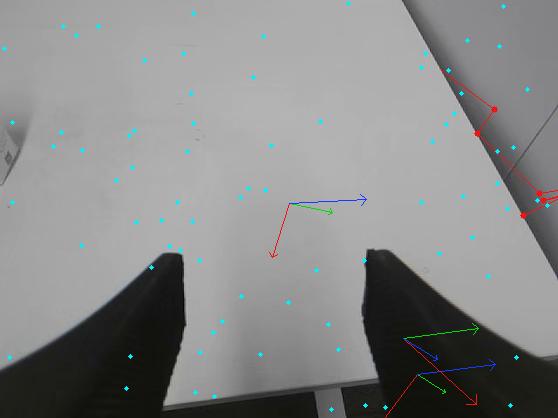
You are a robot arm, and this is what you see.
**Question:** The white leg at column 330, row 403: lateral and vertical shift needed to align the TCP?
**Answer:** Right: 0.042 m / down: 0.211 m.

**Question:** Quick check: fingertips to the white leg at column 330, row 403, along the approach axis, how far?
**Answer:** About 0.133 m.

